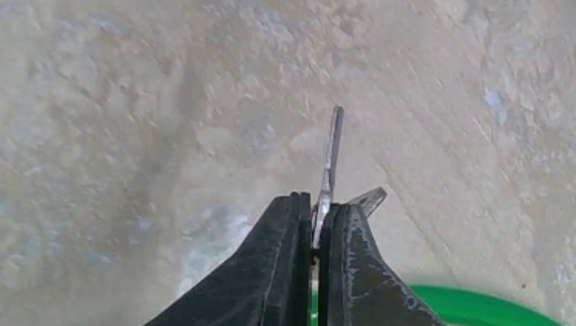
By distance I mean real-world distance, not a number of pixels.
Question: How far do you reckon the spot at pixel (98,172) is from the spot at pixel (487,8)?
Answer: 0.168 m.

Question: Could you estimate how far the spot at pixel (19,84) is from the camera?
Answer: 0.206 m.

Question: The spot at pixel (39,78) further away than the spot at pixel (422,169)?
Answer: Nope.

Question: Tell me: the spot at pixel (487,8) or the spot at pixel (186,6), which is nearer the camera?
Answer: The spot at pixel (186,6).

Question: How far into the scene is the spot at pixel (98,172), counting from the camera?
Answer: 0.208 m.

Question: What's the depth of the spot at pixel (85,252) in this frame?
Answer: 0.203 m.

